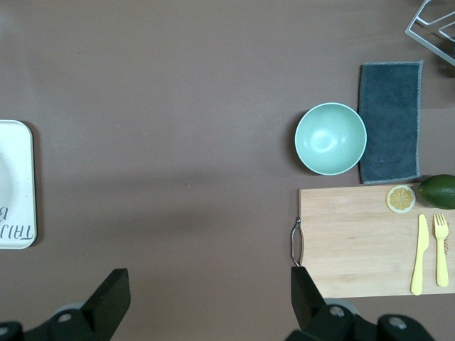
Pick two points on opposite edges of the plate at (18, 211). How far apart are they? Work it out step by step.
True span ≈ 26.3 cm
Edges: (18, 121), (18, 248)
Apparent span = 248 - 121 = 127 px
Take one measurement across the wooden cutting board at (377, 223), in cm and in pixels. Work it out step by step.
True span ≈ 23.5 cm
Edges: (376, 185), (380, 295)
Apparent span = √((380 - 376)² + (295 - 185)²) = 110 px
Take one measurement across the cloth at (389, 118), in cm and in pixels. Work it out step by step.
True span ≈ 23.7 cm
Edges: (388, 181), (391, 62)
Apparent span = √((391 - 388)² + (181 - 62)²) = 119 px
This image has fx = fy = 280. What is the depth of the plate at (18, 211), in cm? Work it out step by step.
Distance = focal length · true span / apparent span = 280 · 26.3 / 127 = 58.0 cm
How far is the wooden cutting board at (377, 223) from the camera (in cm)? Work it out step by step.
Distance = focal length · true span / apparent span = 280 · 23.5 / 110 = 59.8 cm
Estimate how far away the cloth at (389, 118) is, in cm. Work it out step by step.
Distance = focal length · true span / apparent span = 280 · 23.7 / 119 = 55.8 cm
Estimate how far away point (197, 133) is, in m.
0.554
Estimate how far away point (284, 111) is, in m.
0.551
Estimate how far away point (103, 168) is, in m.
0.560
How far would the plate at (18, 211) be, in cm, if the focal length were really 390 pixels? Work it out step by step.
Distance = focal length · true span / apparent span = 390 · 26.3 / 127 = 80.8 cm
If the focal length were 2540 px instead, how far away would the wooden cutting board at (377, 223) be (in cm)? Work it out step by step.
Distance = focal length · true span / apparent span = 2540 · 23.5 / 110 = 542.6 cm
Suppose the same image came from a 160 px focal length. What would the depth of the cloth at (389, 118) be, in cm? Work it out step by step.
Distance = focal length · true span / apparent span = 160 · 23.7 / 119 = 31.9 cm
